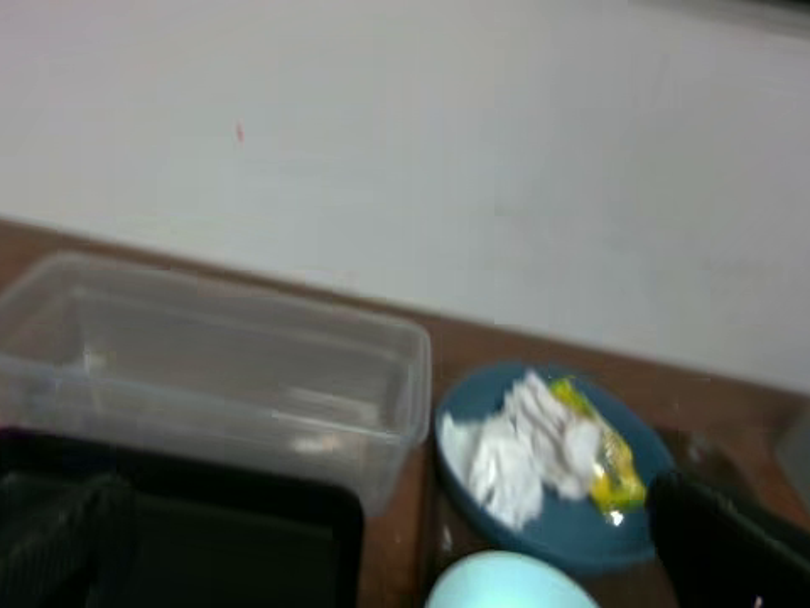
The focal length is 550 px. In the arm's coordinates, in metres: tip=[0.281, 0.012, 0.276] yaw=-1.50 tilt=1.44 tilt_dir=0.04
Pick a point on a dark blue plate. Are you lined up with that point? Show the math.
Dark blue plate: at (572, 524)
Where the gripper would land if it went straight down: below the picture
Error right in the picture ≈ 0.211 m
Error up in the picture ≈ 0.204 m
Picture right, in the arm's axes = (cos(yaw), sin(yaw)) = (cos(-1.50), sin(-1.50)) = (0.071, -0.997)
Picture up, in the arm's axes = (-sin(yaw), cos(yaw)) = (0.997, 0.071)
Move = error right × picture right + error up × picture up = 0.211 × (0.071, -0.997) + 0.204 × (0.997, 0.071) = (0.218, -0.196) m
New position = tip + move = (0.281, 0.012) + (0.218, -0.196) = (0.499, -0.184) m
Distance to move = √(0.218² + (-0.196)²) = 0.293 m
Lined up (within 0.02 m)? 0.293 ≥ 0.02, so no
